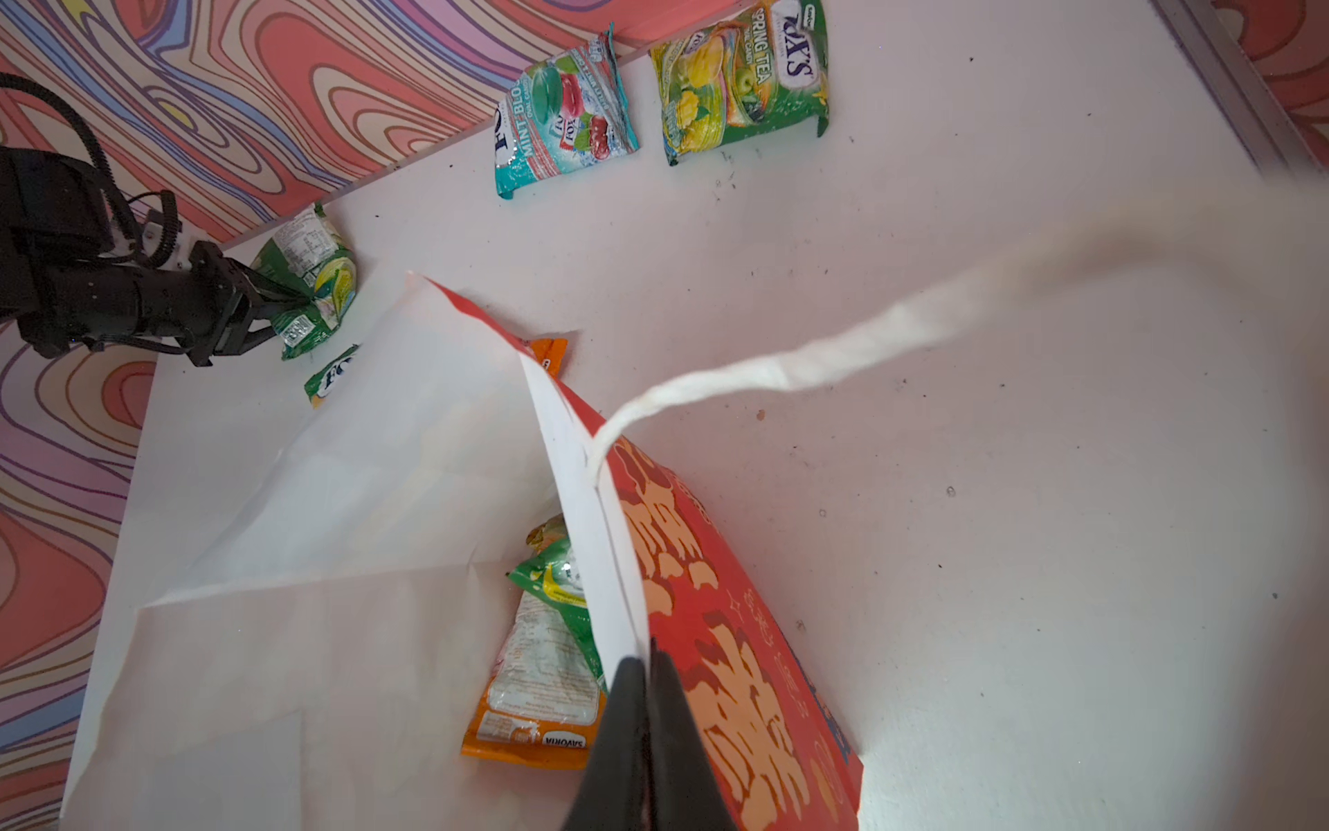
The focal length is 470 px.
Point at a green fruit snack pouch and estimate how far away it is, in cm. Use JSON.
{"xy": [740, 76], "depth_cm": 38.3}
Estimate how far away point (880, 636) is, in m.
0.29
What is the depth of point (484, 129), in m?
0.54
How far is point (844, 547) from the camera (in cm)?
30.7
